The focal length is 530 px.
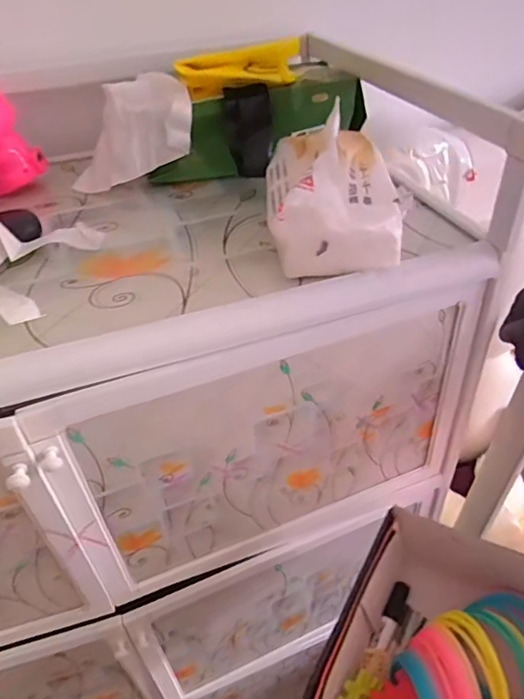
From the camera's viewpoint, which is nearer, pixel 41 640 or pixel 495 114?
pixel 495 114

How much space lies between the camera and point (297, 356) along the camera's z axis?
40.3 centimetres

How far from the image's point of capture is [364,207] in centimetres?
39.0

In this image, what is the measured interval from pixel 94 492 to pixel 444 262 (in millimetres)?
326

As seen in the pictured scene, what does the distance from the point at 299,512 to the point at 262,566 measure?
8.7cm

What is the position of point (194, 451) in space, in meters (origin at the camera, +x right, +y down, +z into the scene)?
(-0.054, 0.081, 0.422)

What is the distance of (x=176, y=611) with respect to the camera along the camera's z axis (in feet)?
1.794

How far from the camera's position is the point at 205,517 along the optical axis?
47.7cm

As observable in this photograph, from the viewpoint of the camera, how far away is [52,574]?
43.7cm

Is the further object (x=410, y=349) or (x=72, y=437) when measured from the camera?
(x=410, y=349)

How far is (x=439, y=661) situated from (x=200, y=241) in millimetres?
383

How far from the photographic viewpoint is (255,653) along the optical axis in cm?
66.1

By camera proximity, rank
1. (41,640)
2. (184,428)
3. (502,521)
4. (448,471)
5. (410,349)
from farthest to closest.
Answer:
(502,521) → (448,471) → (41,640) → (410,349) → (184,428)

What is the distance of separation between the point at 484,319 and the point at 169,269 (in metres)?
0.267

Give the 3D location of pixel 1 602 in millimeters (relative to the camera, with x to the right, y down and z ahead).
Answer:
(-221, 214, 447)

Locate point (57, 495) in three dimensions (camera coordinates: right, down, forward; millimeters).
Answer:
(-147, 104, 378)

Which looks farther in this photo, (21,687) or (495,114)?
(21,687)

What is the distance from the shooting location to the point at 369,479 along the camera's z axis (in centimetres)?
54.2

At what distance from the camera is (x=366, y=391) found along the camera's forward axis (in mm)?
460

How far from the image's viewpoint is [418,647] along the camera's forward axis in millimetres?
426

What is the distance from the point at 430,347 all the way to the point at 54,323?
30.6 cm

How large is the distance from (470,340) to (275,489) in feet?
0.724

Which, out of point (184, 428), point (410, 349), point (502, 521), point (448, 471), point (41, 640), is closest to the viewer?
point (184, 428)
